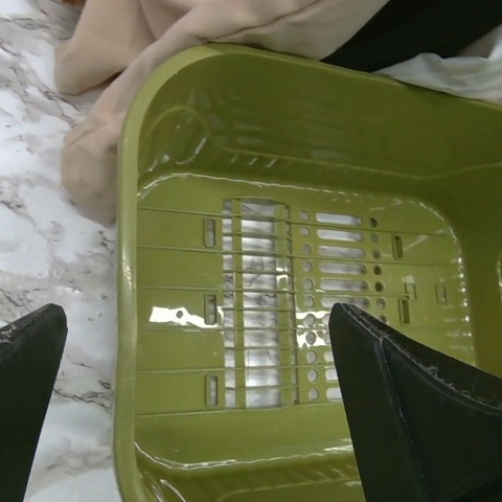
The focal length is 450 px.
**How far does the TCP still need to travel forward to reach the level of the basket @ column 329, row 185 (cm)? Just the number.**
24.0

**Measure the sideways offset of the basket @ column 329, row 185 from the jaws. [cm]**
right 11.0

